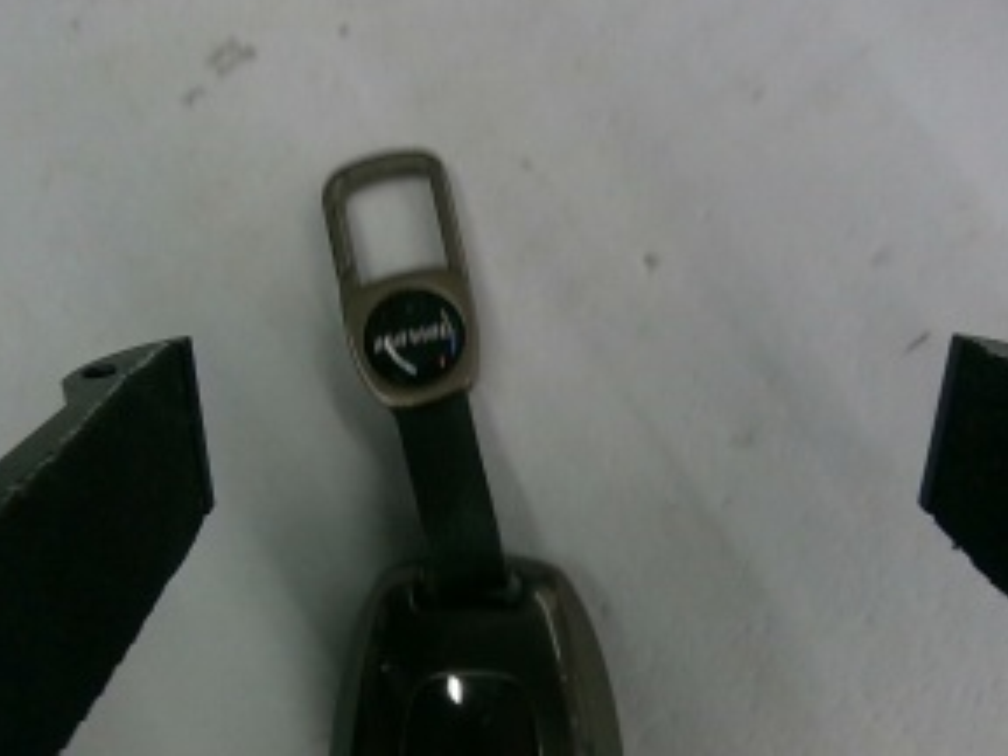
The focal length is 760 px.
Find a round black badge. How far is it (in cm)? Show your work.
Position in the image: (414, 327)
Opposite edges: (365, 339), (463, 339)
Span in pixels = 463 − 365 = 98 px
True span ≈ 1.5 cm
Depth = focal length × true span ÷ span in pixels = 760 × 1.5 ÷ 98 = 11.6 cm
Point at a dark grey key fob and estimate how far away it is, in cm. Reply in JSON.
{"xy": [474, 677], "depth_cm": 10.1}
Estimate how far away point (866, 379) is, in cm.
12.3
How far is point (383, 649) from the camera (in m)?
0.10
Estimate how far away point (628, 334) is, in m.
0.13
